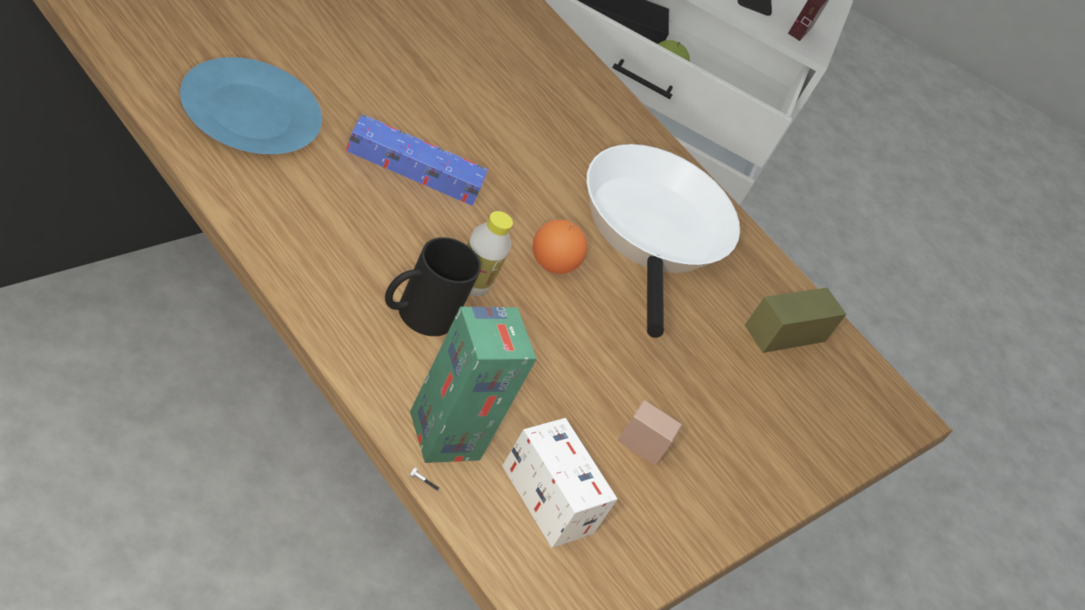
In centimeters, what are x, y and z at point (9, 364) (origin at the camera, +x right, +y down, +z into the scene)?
(-97.0, 10.9, 258.1)

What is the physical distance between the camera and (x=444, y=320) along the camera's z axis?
1.743 m

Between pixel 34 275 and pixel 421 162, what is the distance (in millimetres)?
1150

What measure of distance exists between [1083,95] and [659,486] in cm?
338.2

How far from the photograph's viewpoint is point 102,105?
248.9cm

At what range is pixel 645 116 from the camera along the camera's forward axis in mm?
2243

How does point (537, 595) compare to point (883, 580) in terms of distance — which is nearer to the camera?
point (537, 595)

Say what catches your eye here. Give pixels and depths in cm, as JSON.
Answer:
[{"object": "pan", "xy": [659, 215], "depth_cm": 208.1}, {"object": "block", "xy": [649, 433], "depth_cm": 172.4}]

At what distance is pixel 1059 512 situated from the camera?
11.003ft

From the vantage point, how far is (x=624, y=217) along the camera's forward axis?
2.048 m

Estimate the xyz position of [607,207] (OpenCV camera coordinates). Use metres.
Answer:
(0.095, -0.142, 2.051)

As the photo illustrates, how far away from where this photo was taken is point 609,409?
1.789m

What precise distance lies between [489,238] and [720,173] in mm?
1110

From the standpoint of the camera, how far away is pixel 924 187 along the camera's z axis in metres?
4.090

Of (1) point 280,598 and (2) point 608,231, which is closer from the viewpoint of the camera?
(2) point 608,231

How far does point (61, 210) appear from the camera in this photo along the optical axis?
263.1 cm

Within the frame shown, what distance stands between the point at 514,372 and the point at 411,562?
1164 millimetres

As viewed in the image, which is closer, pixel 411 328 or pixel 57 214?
pixel 411 328
